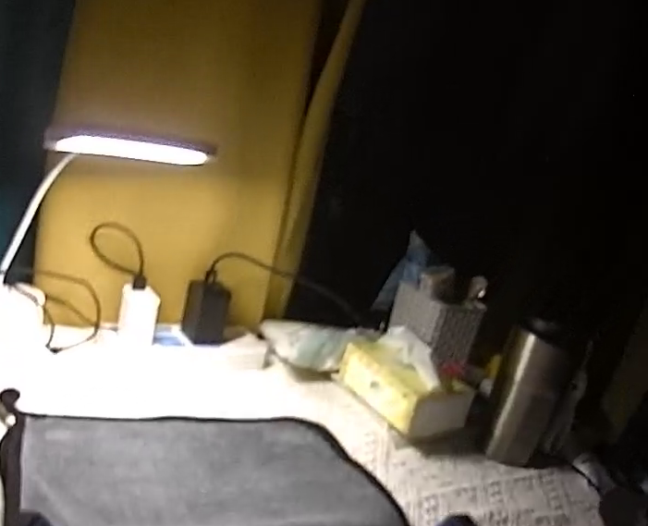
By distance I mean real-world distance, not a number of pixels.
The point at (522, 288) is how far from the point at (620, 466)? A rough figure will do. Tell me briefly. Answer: approx 44 centimetres
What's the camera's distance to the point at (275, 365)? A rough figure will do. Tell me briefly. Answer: Roughly 69 centimetres.
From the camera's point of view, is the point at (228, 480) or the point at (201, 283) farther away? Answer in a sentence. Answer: The point at (201, 283) is deeper.
